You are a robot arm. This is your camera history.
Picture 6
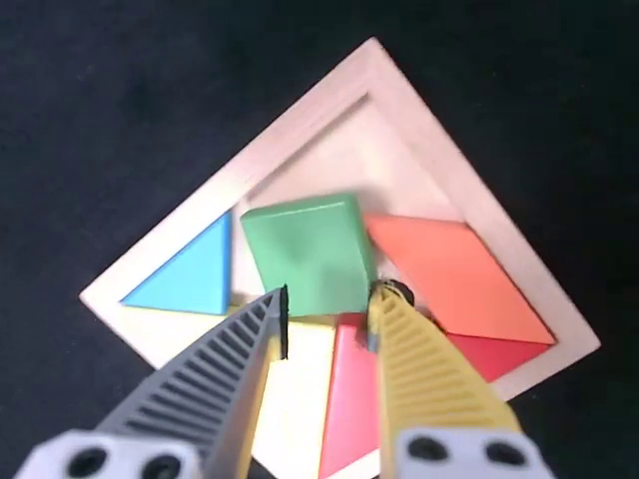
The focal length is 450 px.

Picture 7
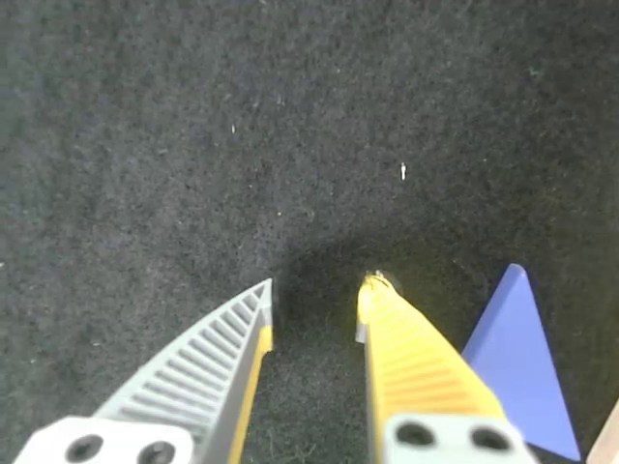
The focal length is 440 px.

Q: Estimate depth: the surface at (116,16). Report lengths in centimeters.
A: 11.4cm
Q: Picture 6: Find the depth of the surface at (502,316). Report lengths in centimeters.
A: 14.0cm
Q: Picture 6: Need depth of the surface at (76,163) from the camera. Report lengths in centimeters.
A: 13.3cm
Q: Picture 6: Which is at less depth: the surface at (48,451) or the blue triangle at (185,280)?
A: the surface at (48,451)
